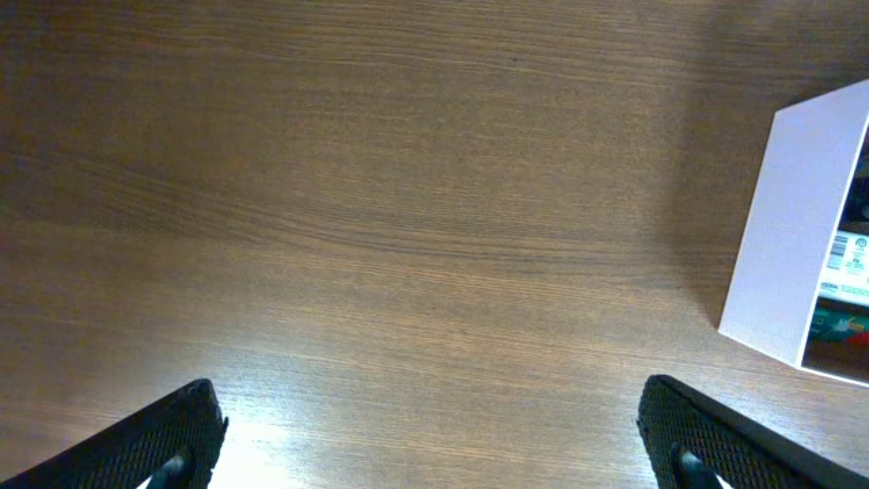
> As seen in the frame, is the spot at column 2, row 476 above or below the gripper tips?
In the frame, the spot at column 2, row 476 is below the gripper tips.
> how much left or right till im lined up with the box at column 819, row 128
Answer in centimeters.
It's 26.8 cm right.
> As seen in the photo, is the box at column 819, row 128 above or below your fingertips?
The box at column 819, row 128 appears above the fingertips in the photo.
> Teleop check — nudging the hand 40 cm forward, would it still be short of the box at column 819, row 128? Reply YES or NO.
NO
